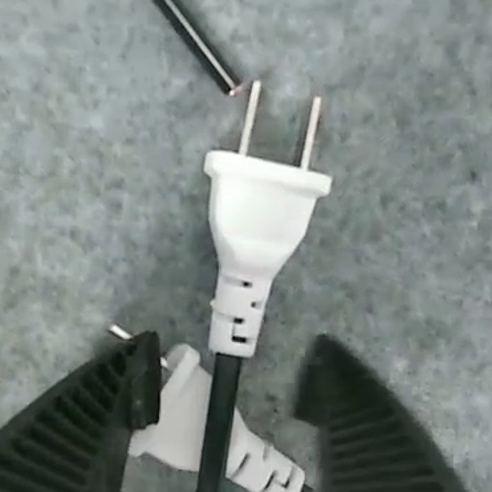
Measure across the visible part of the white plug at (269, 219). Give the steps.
Real size ≈ 1.8 cm
Edges: (210, 221), (309, 218)
Apparent size = sqrt((309 - 210)^2 + (221 - 218)^2) = 99 px
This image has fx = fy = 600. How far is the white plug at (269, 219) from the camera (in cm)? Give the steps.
Depth = focal length * real size / apparent size = 600 * 1.8 / 99 = 10.9 cm
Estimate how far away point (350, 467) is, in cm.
9.4
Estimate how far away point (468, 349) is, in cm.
13.3
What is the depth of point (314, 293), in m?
0.124
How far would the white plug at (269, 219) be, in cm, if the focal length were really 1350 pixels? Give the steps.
Depth = focal length * real size / apparent size = 1350 * 1.8 / 99 = 24.5 cm
